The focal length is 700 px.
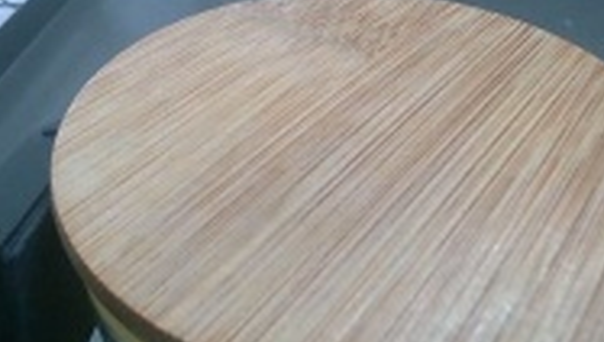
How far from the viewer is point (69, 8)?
29.6 cm

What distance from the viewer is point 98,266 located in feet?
0.202

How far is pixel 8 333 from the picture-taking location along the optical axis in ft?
0.229

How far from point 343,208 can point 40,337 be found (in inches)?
1.36

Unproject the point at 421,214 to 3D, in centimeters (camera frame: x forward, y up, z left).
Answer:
(6.7, -0.4, -1.1)

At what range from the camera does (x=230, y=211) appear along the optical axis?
0.219 ft

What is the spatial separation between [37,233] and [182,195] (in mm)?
17

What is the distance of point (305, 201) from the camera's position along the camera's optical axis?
68mm

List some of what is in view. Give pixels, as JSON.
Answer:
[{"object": "bamboo lid", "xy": [379, 188]}]

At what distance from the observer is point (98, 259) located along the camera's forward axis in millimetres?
62

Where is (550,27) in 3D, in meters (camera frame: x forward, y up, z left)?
(0.297, 0.061, -0.106)

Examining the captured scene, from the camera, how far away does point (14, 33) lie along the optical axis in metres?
0.259

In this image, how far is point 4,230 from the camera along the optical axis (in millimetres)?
70
